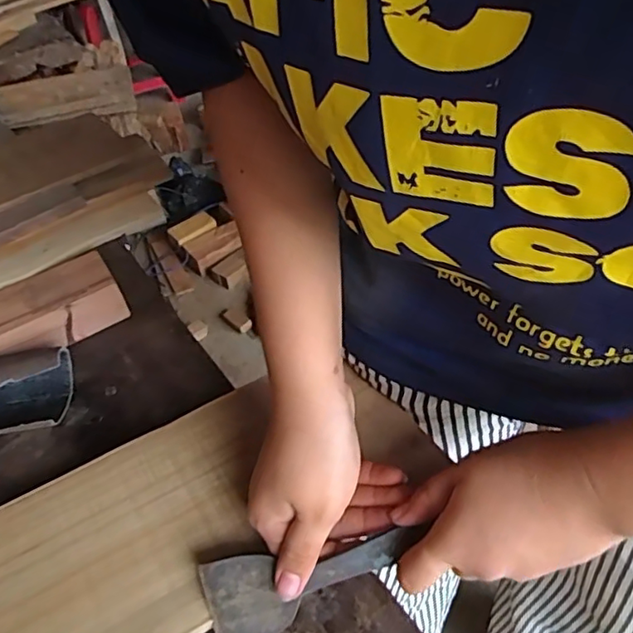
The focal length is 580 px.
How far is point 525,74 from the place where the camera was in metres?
0.152

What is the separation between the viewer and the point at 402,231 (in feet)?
0.757

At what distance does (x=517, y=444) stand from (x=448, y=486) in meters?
0.045

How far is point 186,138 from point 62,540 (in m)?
2.140

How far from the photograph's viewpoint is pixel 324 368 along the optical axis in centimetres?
32.9

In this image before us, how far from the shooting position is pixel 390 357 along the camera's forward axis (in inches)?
15.82

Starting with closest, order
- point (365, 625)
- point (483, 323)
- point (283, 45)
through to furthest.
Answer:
point (283, 45) < point (483, 323) < point (365, 625)

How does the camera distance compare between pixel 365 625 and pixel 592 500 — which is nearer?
pixel 592 500

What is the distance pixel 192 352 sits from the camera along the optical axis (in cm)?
51.3

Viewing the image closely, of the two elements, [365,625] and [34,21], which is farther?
[34,21]

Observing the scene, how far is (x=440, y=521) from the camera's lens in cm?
33.0

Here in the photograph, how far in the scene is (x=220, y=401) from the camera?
1.492 feet

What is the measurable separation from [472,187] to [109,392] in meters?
0.391

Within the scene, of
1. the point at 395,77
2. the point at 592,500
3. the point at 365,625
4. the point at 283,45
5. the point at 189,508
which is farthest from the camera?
the point at 189,508

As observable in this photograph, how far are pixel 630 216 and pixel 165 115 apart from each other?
2.328 m

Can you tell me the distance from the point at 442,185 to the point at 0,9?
1.953 m

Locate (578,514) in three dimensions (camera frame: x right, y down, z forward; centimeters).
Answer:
(12.7, 9.6, 29.0)

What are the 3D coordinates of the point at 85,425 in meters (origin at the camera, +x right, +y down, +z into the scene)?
(-0.188, 0.088, 0.473)

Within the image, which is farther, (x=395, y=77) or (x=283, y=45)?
(x=283, y=45)

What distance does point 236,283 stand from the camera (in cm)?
172.9

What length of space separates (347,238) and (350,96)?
191 mm

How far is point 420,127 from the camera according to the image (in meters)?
0.177

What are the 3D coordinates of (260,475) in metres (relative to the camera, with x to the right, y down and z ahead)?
(-0.033, 0.093, 0.342)
